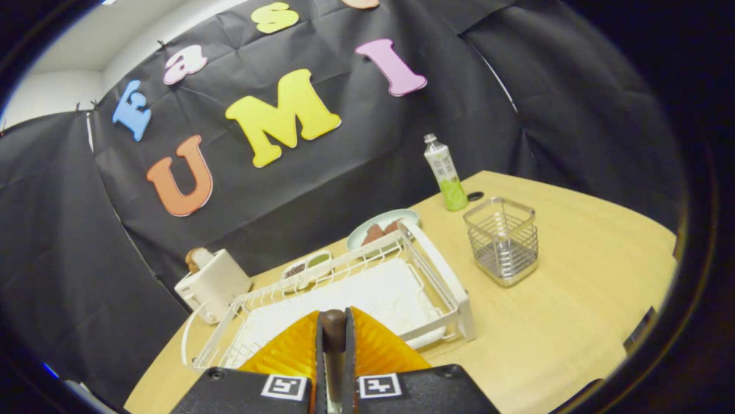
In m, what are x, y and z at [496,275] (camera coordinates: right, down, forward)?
(0.189, 0.108, 0.290)

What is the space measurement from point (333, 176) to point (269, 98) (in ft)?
1.328

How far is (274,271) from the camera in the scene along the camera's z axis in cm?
75.7

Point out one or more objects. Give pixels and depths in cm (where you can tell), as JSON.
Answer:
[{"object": "green bottle", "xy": [445, 170], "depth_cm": 52.9}, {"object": "small dish", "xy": [306, 263]}, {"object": "white rack", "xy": [367, 289], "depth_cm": 40.5}, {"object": "light wooden desk", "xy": [579, 314]}, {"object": "pale plate", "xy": [360, 236], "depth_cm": 65.4}, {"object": "wire basket", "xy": [502, 240]}]

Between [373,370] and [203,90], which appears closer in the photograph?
[373,370]

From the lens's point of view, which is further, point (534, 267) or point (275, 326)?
point (275, 326)

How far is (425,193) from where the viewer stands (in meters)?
0.836

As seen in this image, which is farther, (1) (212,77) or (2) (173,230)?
(2) (173,230)

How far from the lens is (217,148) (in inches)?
28.00

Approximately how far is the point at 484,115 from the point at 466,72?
0.733 feet

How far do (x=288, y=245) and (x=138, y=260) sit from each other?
0.744m

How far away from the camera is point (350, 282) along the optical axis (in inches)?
17.54

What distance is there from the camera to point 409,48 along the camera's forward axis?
0.712 meters

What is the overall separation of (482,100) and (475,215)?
24.52 inches

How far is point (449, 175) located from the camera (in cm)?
53.3

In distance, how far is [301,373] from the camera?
0.069 meters

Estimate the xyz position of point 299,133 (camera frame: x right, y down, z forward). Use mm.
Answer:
(-226, -293, 756)

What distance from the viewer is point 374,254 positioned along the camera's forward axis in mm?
519
